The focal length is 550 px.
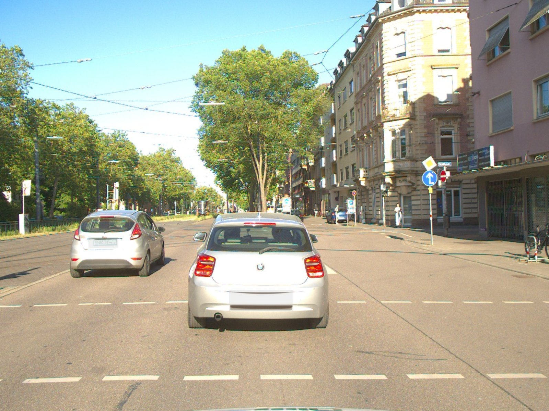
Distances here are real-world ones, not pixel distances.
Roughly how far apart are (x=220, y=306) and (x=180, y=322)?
1.40 metres

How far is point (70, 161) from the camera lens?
77849 mm

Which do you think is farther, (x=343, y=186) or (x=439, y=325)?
(x=343, y=186)

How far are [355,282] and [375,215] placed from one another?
3894 cm

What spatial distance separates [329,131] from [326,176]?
7.88 m

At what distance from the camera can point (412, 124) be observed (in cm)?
4145

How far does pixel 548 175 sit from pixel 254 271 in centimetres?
1806

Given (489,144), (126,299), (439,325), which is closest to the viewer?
(439,325)

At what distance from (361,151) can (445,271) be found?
4086 cm

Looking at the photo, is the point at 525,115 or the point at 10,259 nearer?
the point at 10,259

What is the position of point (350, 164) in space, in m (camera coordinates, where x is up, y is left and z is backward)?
(4.13, -8.14, -59.24)

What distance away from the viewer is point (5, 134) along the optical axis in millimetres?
52850

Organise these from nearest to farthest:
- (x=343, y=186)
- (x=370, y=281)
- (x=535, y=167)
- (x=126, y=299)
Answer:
(x=126, y=299), (x=370, y=281), (x=535, y=167), (x=343, y=186)

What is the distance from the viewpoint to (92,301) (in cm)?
898

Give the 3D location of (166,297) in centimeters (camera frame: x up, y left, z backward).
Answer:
(-147, 180, -926)

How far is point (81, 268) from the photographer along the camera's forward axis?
448 inches

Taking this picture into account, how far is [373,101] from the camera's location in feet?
155

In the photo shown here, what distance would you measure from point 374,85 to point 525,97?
25.0m

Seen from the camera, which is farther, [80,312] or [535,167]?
[535,167]

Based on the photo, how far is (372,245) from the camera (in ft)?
73.4

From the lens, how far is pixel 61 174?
75.3m

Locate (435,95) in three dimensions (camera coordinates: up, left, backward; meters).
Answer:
(7.87, -12.03, -41.50)

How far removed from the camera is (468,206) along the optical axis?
4147cm
